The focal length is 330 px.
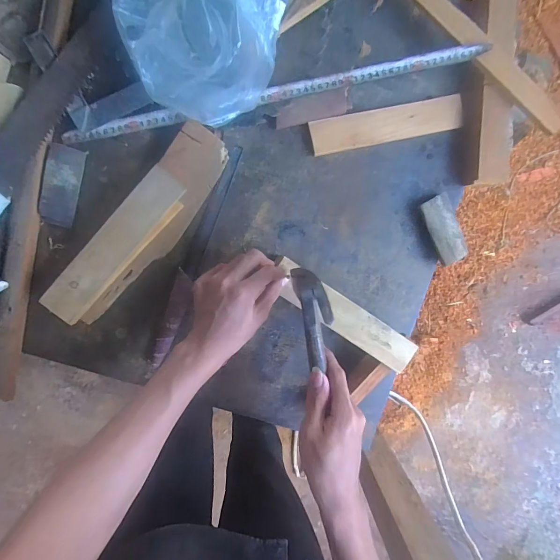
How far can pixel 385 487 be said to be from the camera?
2.879 ft

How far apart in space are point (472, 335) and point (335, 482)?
1185 millimetres

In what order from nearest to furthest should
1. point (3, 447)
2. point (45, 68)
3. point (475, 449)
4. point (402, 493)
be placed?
1. point (45, 68)
2. point (402, 493)
3. point (3, 447)
4. point (475, 449)

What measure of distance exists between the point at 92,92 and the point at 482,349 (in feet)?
4.785

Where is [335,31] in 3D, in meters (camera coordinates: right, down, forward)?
(0.078, -0.351, 0.473)

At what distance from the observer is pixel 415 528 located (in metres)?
0.751

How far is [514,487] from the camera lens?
139.4 cm

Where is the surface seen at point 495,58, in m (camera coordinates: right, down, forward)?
(0.297, -0.306, 0.462)

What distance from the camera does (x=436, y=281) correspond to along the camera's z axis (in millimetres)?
1270

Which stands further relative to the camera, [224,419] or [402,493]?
[224,419]

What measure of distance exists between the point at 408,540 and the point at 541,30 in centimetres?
166.7

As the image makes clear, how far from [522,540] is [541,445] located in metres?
0.418

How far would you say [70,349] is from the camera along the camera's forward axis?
1.584 ft

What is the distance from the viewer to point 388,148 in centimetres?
49.9

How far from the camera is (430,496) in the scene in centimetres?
135.4

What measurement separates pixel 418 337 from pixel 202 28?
1.202 metres

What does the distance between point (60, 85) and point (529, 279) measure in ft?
5.105

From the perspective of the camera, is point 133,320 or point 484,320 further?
point 484,320

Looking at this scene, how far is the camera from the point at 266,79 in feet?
1.341

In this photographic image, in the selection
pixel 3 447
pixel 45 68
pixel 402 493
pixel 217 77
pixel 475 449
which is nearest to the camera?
pixel 217 77

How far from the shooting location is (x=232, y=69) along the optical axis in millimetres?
360

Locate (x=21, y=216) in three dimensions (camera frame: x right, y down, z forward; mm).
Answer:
(-350, -86, 453)

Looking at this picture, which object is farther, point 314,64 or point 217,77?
point 314,64
